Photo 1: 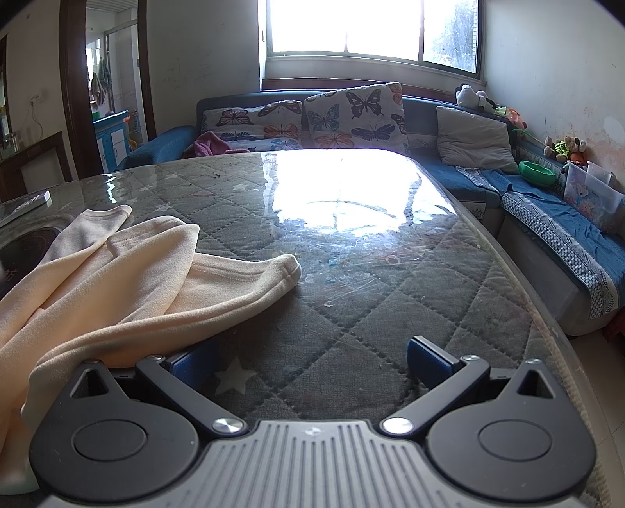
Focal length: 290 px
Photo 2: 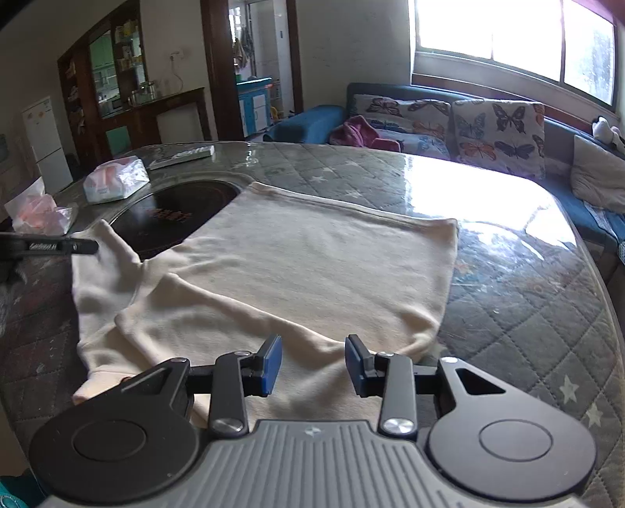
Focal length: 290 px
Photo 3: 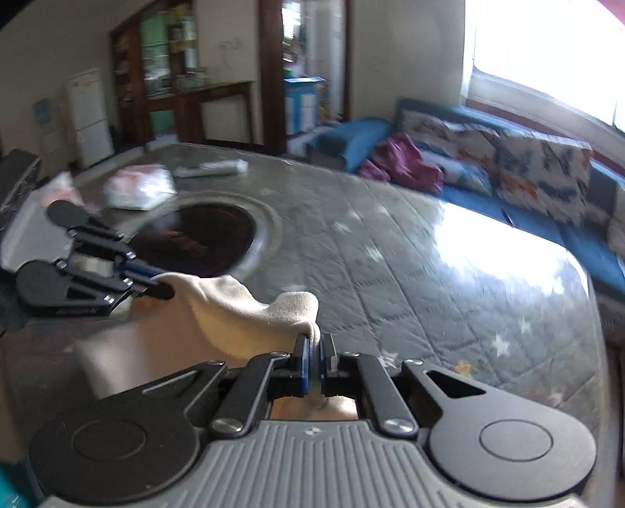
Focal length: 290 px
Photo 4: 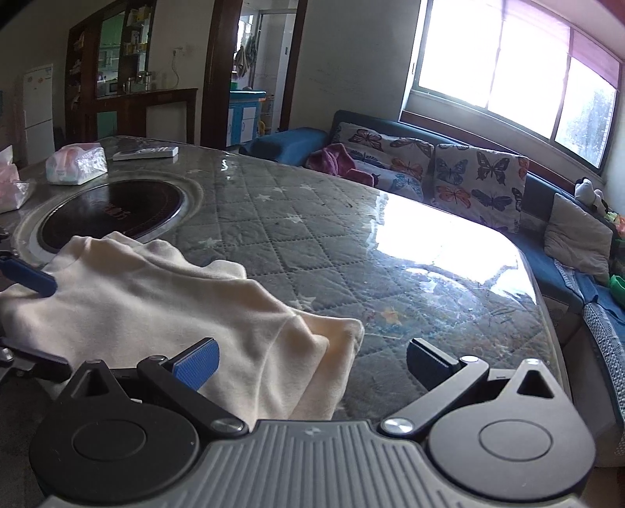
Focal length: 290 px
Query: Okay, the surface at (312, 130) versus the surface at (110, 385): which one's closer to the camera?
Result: It looks like the surface at (110, 385) is nearer.
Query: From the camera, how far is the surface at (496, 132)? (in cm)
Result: The depth is 187.0 centimeters.
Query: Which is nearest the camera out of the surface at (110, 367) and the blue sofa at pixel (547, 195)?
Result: the surface at (110, 367)
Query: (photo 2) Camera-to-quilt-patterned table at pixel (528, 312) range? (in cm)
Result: It's roughly 21.4 centimeters from the lens.
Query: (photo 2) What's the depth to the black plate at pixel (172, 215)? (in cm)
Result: Depth: 39.5 centimeters.
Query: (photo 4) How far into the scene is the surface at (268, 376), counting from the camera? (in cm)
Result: Maybe 16.3 centimeters.
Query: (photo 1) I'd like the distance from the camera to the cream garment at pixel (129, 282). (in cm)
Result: I'd estimate 15.4 centimeters.
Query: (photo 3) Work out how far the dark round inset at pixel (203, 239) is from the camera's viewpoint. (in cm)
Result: Depth: 41.6 centimeters.
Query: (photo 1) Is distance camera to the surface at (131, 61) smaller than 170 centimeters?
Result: no
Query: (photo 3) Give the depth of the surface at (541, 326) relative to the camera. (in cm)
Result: It's 27.5 centimeters away.
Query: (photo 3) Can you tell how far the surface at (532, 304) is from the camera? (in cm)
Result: Maybe 30.2 centimeters.
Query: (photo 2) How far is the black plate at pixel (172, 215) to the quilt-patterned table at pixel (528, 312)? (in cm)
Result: I get 46.6 centimeters.
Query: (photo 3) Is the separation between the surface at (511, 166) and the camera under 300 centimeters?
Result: yes
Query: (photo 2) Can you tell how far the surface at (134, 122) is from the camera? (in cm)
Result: I'd estimate 169.4 centimeters.
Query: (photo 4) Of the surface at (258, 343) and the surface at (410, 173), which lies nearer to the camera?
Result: The nearer one is the surface at (258, 343).
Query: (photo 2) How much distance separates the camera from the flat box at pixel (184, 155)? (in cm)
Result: It's roughly 58.2 centimeters from the lens.
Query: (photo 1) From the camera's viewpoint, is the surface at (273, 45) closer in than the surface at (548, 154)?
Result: no
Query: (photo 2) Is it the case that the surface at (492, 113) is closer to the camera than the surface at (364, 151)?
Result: no
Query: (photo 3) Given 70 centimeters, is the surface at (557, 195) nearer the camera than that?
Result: no
